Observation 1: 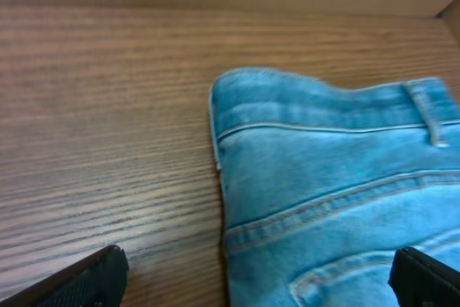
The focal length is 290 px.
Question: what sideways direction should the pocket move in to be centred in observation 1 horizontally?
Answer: left

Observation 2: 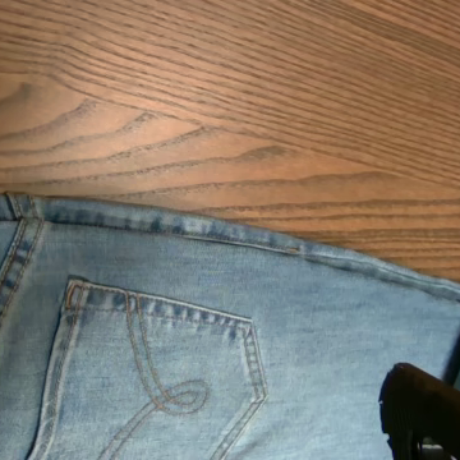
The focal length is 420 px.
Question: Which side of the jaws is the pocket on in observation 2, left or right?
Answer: left

